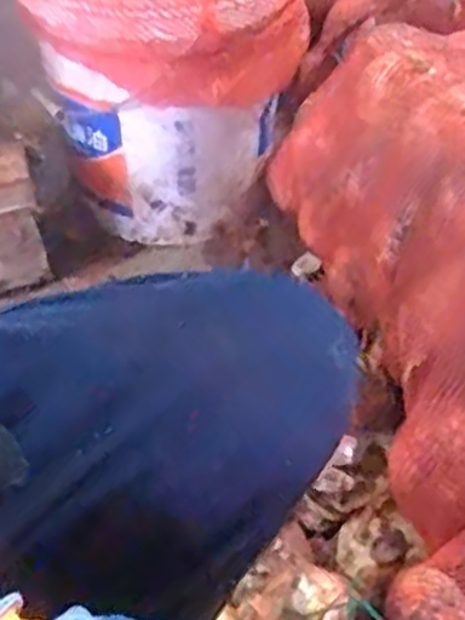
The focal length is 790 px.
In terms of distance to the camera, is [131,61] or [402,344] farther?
[131,61]

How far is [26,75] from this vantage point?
1312 millimetres

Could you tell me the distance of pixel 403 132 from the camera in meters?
0.701

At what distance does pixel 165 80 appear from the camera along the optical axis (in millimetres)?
774

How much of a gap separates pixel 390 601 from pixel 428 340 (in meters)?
0.184

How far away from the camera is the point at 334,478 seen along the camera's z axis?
0.667 metres

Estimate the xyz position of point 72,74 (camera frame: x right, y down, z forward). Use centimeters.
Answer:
(-16.2, -23.8, 80.2)

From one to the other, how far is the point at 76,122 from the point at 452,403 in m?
0.512

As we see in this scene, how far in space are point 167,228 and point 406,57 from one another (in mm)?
338

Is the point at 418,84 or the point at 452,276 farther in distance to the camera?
the point at 418,84

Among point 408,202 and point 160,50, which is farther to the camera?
point 160,50

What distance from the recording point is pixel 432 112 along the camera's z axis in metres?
0.686

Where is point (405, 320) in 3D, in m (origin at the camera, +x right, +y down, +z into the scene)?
(0.134, 0.008, 0.609)

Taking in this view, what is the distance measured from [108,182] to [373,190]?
1.080ft

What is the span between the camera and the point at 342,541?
647mm

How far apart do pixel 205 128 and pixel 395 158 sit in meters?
0.228

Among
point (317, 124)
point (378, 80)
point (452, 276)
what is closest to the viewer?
point (452, 276)

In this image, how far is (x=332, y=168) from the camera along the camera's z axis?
0.781m

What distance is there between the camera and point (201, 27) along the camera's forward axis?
72.4cm

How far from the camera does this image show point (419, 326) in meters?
0.587

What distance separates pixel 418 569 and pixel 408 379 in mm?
136

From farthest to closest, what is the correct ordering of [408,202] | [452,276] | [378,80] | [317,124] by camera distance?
[317,124] → [378,80] → [408,202] → [452,276]

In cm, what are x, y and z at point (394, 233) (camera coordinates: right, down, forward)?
(13.9, -6.6, 67.8)
